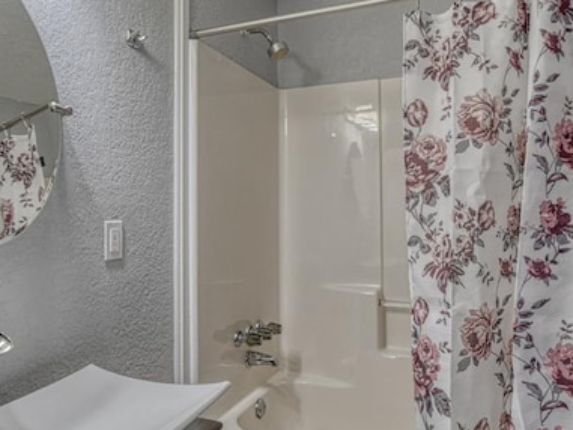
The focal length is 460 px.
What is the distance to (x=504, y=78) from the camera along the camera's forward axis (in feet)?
3.93

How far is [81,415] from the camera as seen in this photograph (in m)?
1.05

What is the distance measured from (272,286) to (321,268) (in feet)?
0.86

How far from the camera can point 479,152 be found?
1193 millimetres

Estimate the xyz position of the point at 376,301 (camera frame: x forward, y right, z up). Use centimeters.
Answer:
(225, 44, -42)

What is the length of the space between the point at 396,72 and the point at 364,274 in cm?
101

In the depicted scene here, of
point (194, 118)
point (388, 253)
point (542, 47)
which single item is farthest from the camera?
point (388, 253)

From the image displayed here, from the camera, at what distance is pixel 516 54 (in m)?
1.20

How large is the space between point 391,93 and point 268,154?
68 centimetres

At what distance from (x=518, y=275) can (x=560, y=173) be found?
272 mm

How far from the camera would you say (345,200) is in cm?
234

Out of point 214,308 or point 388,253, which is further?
point 388,253

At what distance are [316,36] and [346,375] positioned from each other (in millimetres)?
1740

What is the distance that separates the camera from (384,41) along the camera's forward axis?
2.28 meters

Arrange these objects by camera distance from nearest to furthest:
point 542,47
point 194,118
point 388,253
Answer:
1. point 542,47
2. point 194,118
3. point 388,253

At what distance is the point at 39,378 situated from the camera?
3.65 ft

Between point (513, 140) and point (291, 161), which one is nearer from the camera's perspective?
point (513, 140)

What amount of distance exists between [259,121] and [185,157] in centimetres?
66

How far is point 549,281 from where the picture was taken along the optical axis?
112 centimetres

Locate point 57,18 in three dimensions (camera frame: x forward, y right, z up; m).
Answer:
(1.17, -0.59, 0.51)

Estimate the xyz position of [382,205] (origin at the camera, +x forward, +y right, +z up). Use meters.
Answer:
(2.27, 0.48, 0.05)

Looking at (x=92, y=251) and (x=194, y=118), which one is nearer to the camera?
(x=92, y=251)

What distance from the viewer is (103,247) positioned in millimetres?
1315
